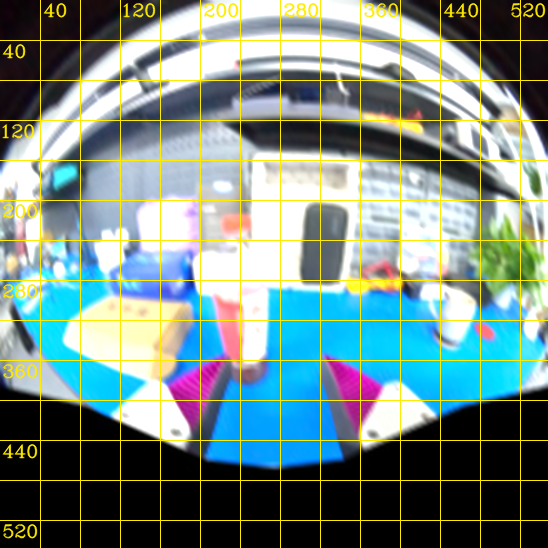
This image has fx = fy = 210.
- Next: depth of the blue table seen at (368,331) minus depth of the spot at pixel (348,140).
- Around -8.3 inches
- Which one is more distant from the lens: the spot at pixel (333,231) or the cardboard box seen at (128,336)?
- The spot at pixel (333,231)
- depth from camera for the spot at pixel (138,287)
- Around 17.1 inches
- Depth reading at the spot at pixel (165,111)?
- Around 24.8 inches
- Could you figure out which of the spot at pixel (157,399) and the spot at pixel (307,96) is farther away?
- The spot at pixel (307,96)
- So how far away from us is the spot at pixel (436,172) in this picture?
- Around 23.1 inches
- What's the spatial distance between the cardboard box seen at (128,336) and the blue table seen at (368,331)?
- Around 17.7 inches
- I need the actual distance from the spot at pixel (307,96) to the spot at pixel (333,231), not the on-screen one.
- Around 17.8 inches
